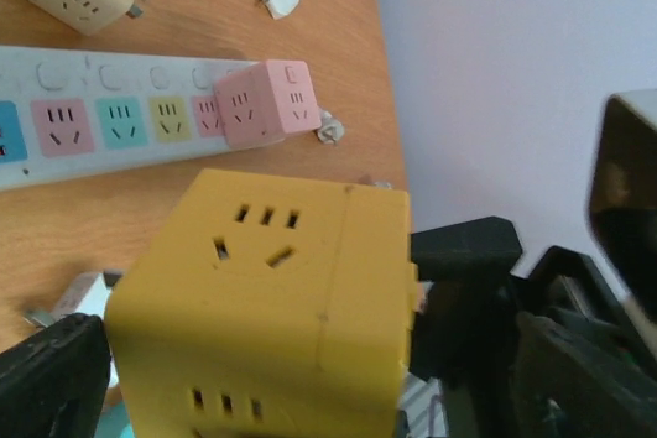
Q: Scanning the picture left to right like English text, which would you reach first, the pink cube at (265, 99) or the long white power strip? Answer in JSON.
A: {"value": "the long white power strip"}
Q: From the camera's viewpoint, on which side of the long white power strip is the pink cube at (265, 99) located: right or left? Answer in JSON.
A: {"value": "right"}
